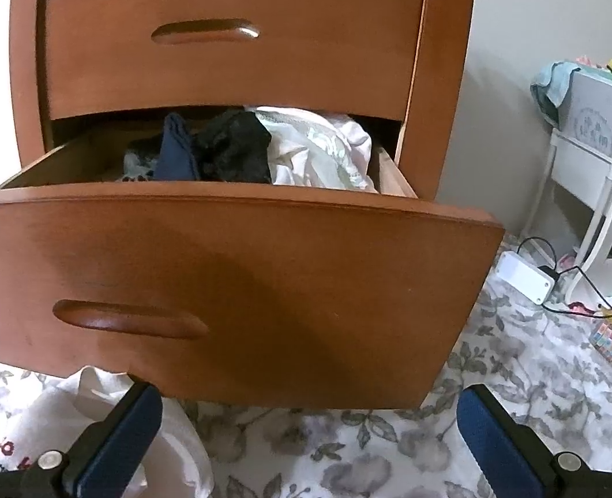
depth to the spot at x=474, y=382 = 38.9 centimeters
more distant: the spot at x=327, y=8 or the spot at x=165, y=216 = the spot at x=327, y=8
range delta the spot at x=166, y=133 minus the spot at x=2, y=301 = 11.7 centimeters
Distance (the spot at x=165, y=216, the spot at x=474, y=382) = 40.9 centimeters
